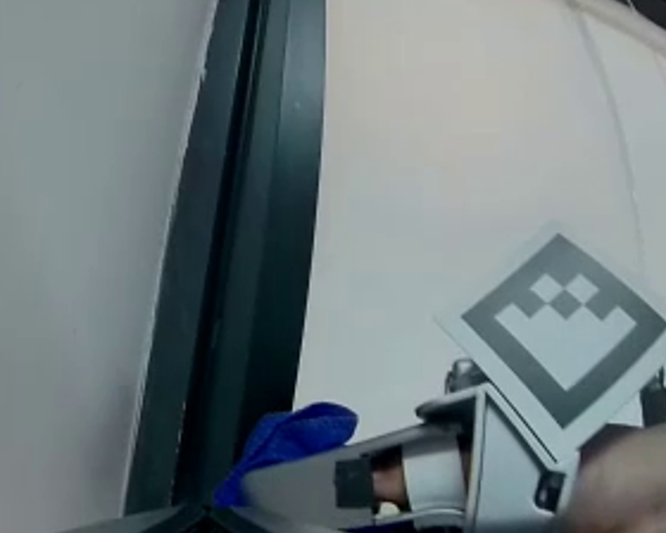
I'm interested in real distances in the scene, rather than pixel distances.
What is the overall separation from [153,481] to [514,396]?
21.8cm

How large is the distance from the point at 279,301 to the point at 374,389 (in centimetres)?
13.8

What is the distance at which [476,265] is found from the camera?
36.6 cm

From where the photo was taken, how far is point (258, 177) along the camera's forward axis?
0.27m

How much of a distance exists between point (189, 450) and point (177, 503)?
0.130 feet

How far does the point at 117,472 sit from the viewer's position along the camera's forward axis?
0.18 metres

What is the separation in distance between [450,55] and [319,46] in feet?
0.68

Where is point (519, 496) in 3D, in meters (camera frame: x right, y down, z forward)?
(0.061, 0.064, 0.098)

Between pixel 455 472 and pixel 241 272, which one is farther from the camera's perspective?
pixel 241 272

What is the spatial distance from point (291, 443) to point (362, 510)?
59 millimetres

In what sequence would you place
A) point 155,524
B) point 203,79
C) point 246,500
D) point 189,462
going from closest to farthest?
1. point 155,524
2. point 246,500
3. point 189,462
4. point 203,79

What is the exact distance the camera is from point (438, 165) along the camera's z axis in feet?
1.27

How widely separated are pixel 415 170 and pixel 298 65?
0.15 metres

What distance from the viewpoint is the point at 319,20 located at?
0.31m

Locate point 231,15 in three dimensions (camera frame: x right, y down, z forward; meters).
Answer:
(-0.072, -0.225, 0.290)

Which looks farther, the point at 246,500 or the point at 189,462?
the point at 189,462

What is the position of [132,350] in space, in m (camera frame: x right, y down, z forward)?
(-0.126, 0.052, 0.200)

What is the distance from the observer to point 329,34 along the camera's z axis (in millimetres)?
414

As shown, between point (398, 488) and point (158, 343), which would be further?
point (158, 343)

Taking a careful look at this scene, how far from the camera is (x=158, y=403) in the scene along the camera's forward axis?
20.6 cm

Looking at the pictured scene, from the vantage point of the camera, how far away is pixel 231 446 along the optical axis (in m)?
0.21

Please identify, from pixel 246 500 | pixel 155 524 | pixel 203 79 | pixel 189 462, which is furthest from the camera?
pixel 203 79

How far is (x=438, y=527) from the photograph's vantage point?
0.13 meters
